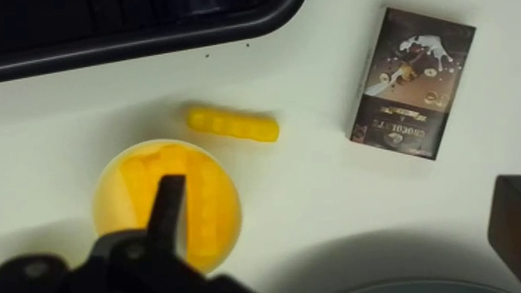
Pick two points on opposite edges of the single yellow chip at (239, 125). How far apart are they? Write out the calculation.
Physical span ~ 5.2 cm
Endpoints: (187, 117), (279, 131)
Span in the image = sqrt((279 - 187)**2 + (131 - 117)**2) = 93 px
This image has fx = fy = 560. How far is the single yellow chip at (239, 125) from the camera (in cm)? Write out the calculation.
Distance = focal length * physical span / span in the image = 560 * 5.2 / 93 = 31.3 cm
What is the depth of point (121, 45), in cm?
29.4
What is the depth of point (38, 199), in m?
0.340
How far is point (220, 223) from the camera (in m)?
0.294
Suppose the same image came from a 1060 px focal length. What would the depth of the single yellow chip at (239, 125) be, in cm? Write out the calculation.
Distance = focal length * physical span / span in the image = 1060 * 5.2 / 93 = 59.3 cm
